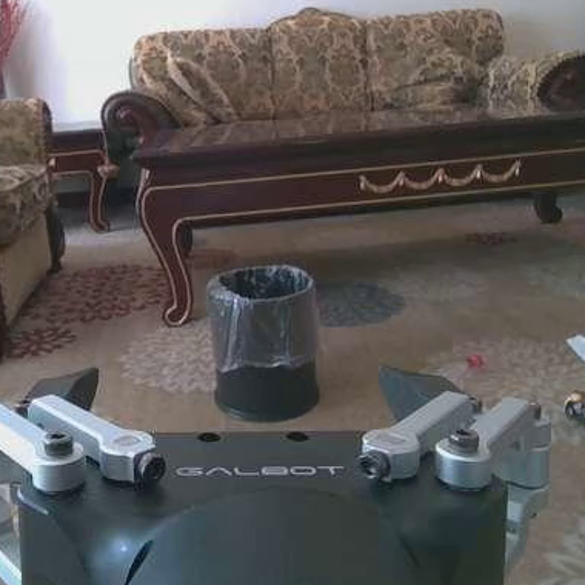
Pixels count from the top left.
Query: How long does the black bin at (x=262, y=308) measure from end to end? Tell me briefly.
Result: It's about 0.34 m long.
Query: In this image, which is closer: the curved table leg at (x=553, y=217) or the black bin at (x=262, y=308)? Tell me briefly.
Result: The black bin is nearer.
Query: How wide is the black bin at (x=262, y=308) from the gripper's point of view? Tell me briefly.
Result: Around 0.21 m, I'd say.
